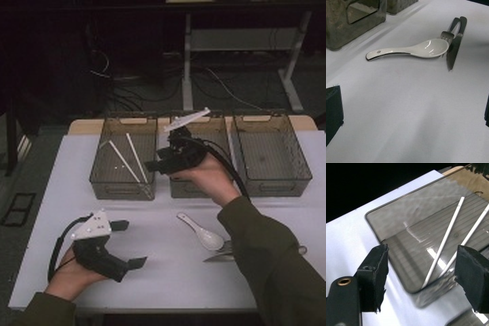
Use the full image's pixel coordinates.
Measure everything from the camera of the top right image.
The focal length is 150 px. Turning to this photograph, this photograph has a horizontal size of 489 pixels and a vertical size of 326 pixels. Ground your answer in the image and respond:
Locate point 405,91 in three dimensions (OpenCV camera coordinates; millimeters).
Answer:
(-3, 13, 196)

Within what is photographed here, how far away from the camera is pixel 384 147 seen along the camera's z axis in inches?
5.63

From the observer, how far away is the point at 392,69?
0.22 meters

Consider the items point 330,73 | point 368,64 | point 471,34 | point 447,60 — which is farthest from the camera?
point 471,34

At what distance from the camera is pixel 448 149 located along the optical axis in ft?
0.50

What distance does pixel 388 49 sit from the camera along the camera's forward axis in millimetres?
230

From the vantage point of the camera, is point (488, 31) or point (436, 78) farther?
point (488, 31)

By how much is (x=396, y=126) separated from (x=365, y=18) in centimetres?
19.2

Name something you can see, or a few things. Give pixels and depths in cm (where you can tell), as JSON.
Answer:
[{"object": "white spoon", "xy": [411, 51], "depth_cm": 24.4}, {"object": "fork", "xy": [450, 32]}, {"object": "knife", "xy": [454, 46], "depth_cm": 28.5}]

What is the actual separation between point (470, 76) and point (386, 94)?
0.14 metres

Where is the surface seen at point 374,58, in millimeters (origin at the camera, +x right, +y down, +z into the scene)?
(-51, -36, 226)

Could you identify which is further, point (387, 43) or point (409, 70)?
point (387, 43)

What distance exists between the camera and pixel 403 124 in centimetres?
16.3

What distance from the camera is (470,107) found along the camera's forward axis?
196 mm

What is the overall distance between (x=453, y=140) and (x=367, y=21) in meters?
0.23

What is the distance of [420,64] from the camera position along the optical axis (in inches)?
9.38

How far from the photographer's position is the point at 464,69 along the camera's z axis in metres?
0.25

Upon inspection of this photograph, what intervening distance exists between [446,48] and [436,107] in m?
0.11
